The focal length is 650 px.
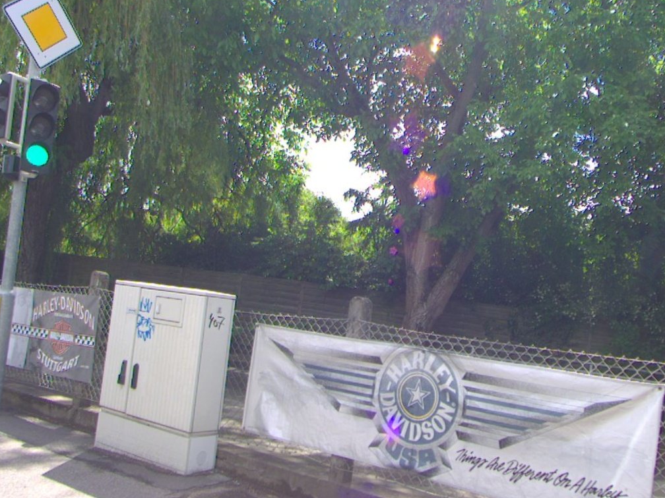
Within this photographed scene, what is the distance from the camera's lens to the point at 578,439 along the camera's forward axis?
3554mm

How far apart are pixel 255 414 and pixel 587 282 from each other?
1064 centimetres

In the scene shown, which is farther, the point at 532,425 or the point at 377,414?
the point at 377,414

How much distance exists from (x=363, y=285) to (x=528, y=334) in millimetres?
4262

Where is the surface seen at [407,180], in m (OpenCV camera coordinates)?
(1.78, -1.52, 15.40)

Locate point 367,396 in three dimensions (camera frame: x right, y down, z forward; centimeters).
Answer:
(24, 97, 438)

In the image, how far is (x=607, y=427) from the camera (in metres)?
3.47

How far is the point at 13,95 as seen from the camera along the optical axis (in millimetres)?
6599

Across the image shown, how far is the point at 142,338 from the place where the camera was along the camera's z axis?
17.3ft

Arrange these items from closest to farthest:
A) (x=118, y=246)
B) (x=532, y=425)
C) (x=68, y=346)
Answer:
(x=532, y=425) → (x=68, y=346) → (x=118, y=246)

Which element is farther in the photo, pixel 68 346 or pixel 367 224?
pixel 367 224

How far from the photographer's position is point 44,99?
6.68m

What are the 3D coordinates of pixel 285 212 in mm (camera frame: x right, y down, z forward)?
(-1513, -1128, 21729)

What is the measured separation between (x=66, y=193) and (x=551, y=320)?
44.2ft

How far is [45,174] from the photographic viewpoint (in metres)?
6.56

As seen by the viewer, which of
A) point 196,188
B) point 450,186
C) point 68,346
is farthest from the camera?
point 196,188

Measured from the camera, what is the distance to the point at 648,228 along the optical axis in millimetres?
15160

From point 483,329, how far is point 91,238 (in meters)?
14.0

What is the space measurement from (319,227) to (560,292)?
7.43 metres

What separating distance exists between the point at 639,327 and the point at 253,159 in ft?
40.8

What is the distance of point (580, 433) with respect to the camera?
354 centimetres

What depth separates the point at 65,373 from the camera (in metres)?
6.37

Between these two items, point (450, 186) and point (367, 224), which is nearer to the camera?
point (450, 186)
